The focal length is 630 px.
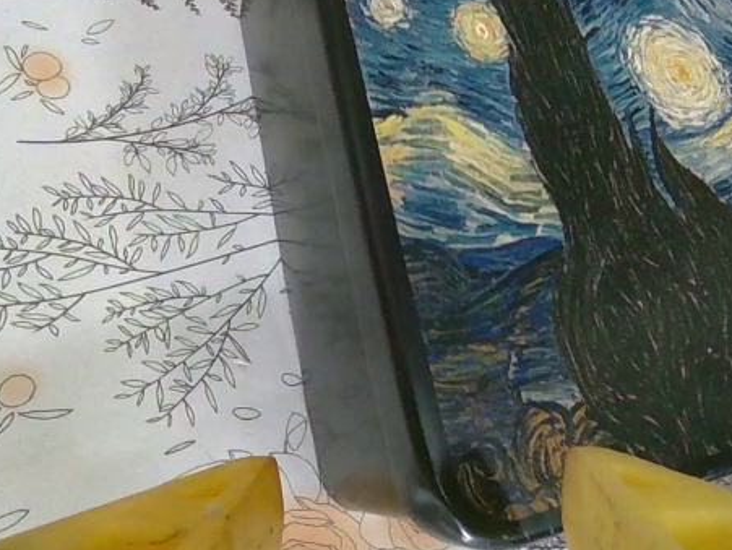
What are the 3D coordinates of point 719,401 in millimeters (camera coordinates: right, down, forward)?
(72, 26, 123)

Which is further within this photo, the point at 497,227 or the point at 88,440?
the point at 88,440

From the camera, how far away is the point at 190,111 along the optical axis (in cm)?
20.1

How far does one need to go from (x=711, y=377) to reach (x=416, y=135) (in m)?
0.078

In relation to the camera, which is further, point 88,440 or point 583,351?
point 88,440

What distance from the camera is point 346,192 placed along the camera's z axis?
12.1 cm

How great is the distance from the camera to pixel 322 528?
178mm

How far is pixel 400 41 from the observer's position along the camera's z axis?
4.94 inches

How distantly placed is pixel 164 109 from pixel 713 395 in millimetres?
171

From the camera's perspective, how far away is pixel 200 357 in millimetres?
182

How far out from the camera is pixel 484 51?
13.1 cm

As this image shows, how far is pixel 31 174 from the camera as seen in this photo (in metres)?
0.183

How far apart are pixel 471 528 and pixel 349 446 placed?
4.8 cm

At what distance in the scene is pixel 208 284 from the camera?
18.8 cm

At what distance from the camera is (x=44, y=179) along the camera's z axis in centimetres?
18.4

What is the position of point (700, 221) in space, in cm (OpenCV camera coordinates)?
(7.5, -1.2, 13.6)

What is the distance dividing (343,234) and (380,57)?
0.036 metres

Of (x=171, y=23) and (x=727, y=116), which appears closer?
(x=727, y=116)

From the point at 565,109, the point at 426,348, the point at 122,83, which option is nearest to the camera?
the point at 426,348

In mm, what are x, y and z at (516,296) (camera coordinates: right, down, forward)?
(28, 4, 117)

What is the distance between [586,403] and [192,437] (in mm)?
108

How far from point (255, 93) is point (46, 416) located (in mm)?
109

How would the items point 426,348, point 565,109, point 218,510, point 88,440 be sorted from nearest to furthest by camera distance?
point 218,510 → point 426,348 → point 565,109 → point 88,440
